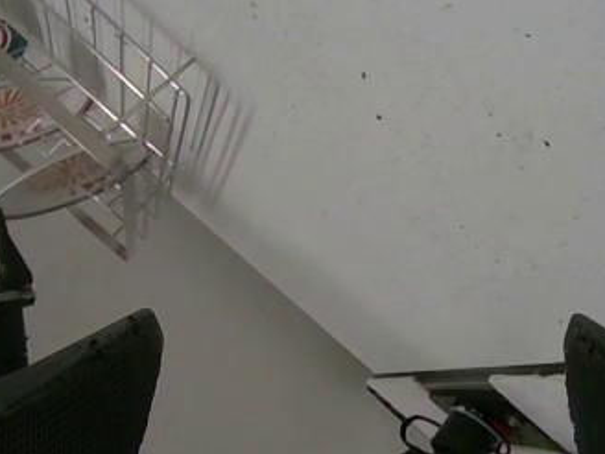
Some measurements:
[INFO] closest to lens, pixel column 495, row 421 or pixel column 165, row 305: pixel column 495, row 421
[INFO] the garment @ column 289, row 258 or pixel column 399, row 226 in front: garment not visible
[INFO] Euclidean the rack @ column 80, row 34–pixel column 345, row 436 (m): 0.678
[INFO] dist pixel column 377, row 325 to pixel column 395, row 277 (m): 0.169
